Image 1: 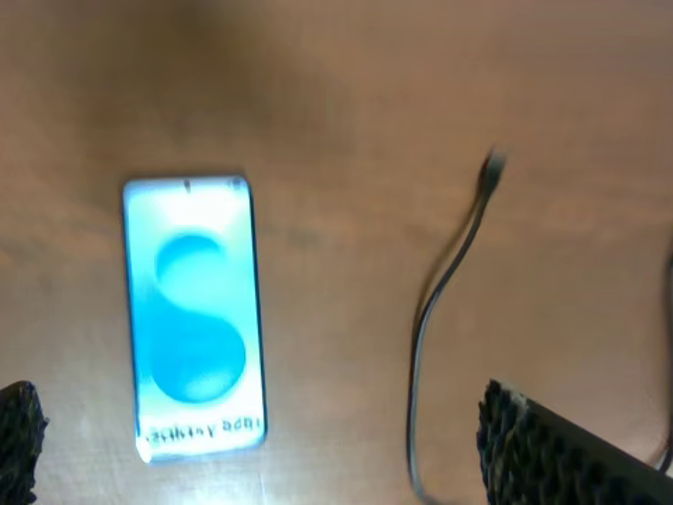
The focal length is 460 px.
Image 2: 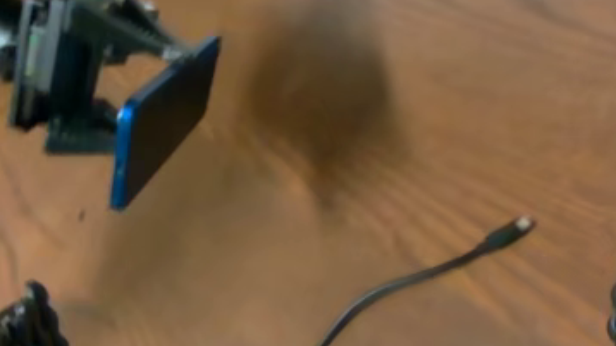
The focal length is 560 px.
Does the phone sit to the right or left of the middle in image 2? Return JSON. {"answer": "left"}
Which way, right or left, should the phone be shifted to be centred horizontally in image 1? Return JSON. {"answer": "right"}
